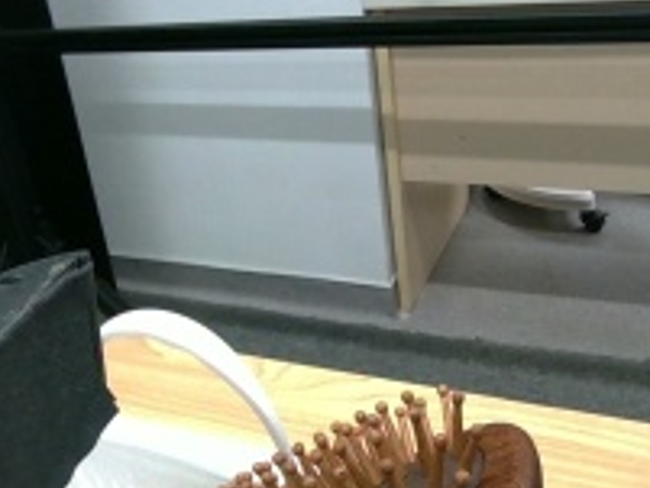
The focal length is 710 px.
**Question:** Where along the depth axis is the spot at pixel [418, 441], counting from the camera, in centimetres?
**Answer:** That's 14.1 cm.

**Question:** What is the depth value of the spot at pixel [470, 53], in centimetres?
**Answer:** Roughly 127.3 cm from the viewpoint.

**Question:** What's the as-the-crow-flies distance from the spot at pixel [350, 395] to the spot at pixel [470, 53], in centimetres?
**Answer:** It comes to 97.7 cm.

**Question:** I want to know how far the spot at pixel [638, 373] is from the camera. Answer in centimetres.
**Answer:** It's roughly 131.2 cm from the lens.

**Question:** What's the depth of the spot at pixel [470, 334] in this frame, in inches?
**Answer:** Close to 58.8 in.

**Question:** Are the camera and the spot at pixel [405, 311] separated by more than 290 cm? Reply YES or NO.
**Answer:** NO

